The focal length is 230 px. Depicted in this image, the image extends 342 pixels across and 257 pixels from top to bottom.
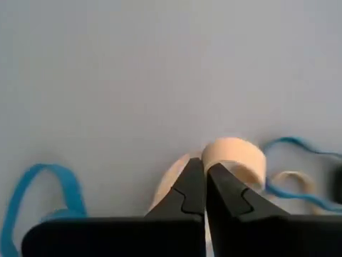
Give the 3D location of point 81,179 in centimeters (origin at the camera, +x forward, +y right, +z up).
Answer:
(22.6, -8.5, -4.8)

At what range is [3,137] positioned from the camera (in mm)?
227

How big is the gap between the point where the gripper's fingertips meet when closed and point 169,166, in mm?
125

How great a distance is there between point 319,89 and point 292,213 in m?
0.136

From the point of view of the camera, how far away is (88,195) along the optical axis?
22.5cm

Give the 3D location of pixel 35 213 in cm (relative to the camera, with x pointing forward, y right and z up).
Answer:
(22.0, -12.5, -7.9)

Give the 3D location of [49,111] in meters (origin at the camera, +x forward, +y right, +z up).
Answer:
(0.232, -0.118, 0.017)

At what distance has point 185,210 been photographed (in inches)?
2.42

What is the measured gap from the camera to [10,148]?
0.226 meters

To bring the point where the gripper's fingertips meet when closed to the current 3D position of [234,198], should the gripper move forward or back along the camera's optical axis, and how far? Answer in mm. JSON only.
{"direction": "back", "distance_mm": 41}

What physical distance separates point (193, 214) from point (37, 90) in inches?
9.02

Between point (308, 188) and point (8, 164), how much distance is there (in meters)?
0.296

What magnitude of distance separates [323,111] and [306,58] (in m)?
0.061

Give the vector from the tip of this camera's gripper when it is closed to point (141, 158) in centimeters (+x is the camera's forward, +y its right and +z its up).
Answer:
(12.2, -4.5, -1.1)

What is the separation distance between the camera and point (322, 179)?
234mm

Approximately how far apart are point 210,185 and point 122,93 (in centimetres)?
17.5

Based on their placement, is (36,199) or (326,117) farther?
(326,117)

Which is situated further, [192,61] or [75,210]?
[192,61]

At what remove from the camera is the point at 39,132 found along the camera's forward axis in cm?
22.9

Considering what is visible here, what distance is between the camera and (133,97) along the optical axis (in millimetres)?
237

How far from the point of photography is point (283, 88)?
24.5 centimetres

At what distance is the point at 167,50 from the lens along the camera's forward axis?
244 millimetres

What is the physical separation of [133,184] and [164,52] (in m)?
0.138

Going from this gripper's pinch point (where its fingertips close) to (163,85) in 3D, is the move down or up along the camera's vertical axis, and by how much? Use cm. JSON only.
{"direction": "up", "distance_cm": 6.3}
